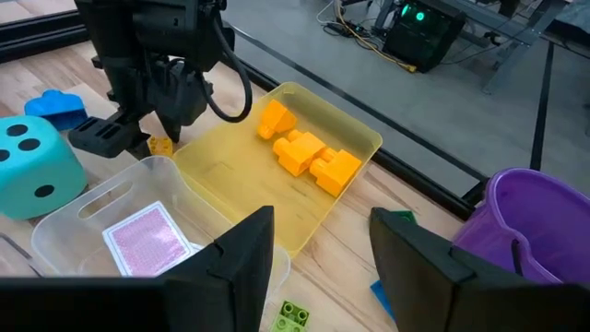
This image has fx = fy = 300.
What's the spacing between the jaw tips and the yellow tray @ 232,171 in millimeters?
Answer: 346
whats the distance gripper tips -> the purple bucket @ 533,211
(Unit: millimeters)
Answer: 422
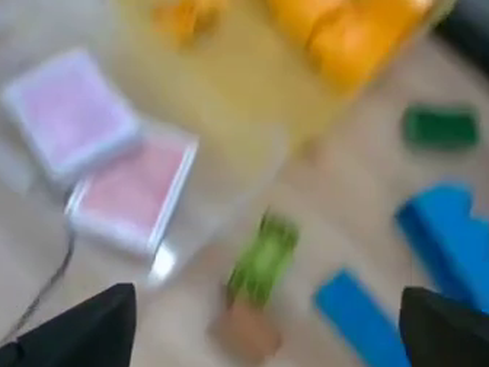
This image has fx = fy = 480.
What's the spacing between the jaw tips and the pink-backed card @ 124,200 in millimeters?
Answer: 230
